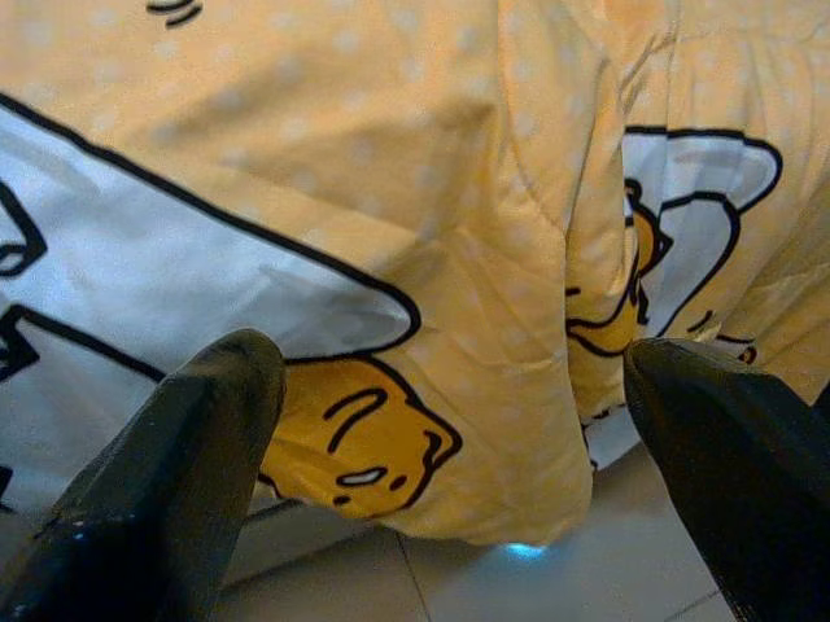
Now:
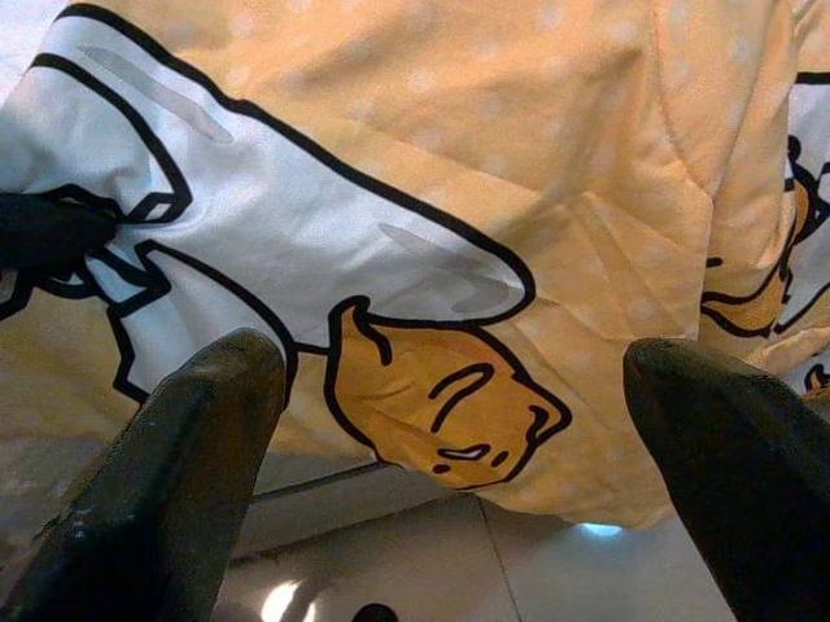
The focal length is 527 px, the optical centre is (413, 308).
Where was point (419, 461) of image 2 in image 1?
[318, 495]
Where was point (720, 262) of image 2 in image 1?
[578, 291]
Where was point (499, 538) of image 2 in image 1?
[416, 568]
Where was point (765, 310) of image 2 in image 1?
[623, 332]
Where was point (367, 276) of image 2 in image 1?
[253, 319]
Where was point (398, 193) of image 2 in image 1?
[277, 236]
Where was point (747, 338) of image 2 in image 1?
[611, 359]
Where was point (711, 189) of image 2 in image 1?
[562, 227]
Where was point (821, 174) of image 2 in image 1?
[660, 211]
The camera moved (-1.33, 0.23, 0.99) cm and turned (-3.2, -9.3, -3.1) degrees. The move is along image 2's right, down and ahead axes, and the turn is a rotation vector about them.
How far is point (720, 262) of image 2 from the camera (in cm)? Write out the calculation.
Same point in image 1: (578, 291)
Lens distortion: small
With the camera's turn undone = (578, 291) rotated by (3.2, 9.3, 3.1) degrees = (680, 271)
Disparity in x = 680 − 720 = -40 px
Pixels from centre = 680 − 413 = 267 px
Depth = (focal length × move right − pixels from centre × move ahead) ÷ disparity = (527 × (-1.33) − 267 × 0.99) ÷ (-40) = (-700.91 − 264.33) ÷ (-40) = -965.24 ÷ (-40) = 24.1 cm
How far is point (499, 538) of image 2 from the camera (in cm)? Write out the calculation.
Same point in image 1: (416, 568)
Lens distortion: small
With the camera's turn undone = (416, 568) rotated by (3.2, 9.3, 3.1) degrees = (488, 537)
Disparity in x = 488 − 499 = -11 px
Pixels from centre = 488 − 413 = 75 px
Depth = (focal length × move right − pixels from centre × move ahead) ÷ disparity = (527 × (-1.33) − 75 × 0.99) ÷ (-11) = (-700.91 − 74.25) ÷ (-11) = -775.16 ÷ (-11) = 70.5 cm
